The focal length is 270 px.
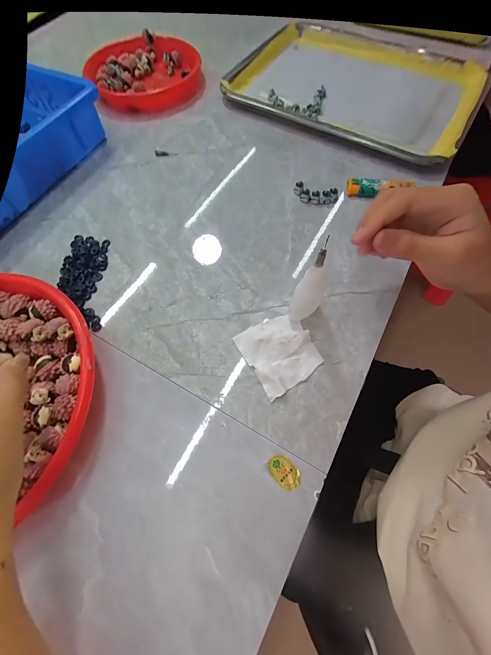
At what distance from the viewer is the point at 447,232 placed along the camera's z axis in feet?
0.655

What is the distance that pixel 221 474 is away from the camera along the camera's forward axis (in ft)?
0.700

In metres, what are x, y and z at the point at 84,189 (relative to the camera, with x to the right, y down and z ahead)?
(-0.206, -0.176, 0.346)

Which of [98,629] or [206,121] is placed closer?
[98,629]

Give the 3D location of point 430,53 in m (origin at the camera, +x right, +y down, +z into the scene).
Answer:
(0.286, -0.424, 0.419)

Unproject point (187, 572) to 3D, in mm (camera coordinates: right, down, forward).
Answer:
(-41, 172, 191)

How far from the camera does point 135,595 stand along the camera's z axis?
18.6 cm

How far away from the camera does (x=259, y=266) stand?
0.962 feet

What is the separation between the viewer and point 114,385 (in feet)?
0.800

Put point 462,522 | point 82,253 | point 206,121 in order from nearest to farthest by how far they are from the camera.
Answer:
1. point 462,522
2. point 82,253
3. point 206,121

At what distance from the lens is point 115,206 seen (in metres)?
0.332

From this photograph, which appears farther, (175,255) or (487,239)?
(175,255)

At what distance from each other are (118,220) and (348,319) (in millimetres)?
285

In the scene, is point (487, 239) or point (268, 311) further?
point (268, 311)

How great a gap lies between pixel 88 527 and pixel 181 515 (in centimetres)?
6.9

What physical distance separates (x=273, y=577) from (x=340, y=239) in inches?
12.25

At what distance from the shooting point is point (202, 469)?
0.215 meters

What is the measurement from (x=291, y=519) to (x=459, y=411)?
0.225 m

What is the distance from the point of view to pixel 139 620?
181 mm

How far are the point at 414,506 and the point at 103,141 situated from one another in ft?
1.903

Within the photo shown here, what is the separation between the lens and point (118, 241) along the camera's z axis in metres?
0.309

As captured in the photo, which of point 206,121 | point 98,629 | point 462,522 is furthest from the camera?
point 206,121

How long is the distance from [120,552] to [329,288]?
0.282 metres
